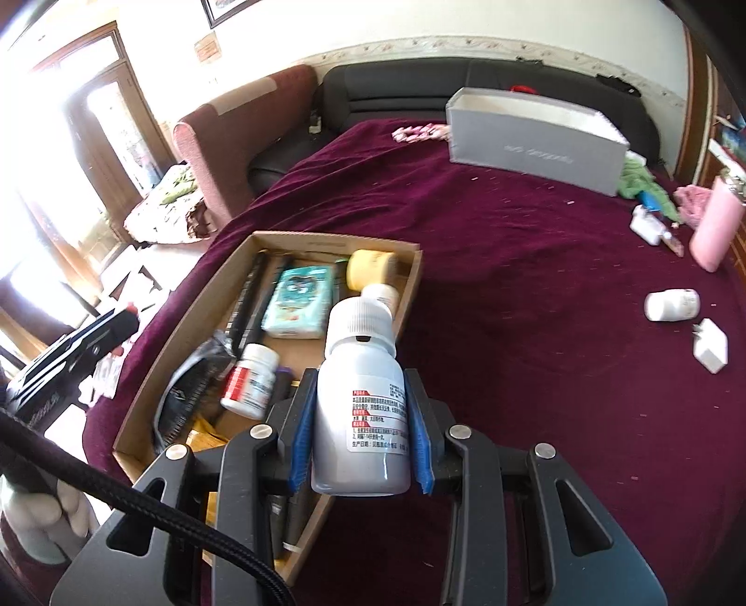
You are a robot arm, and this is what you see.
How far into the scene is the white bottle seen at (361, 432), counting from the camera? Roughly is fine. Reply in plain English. Measured from the camera, the white bottle seen at (361, 432) is 84 mm away.
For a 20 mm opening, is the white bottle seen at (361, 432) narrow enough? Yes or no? No
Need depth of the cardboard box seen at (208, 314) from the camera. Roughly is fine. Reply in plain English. The picture puts the cardboard box seen at (208, 314) at a depth of 276 mm.
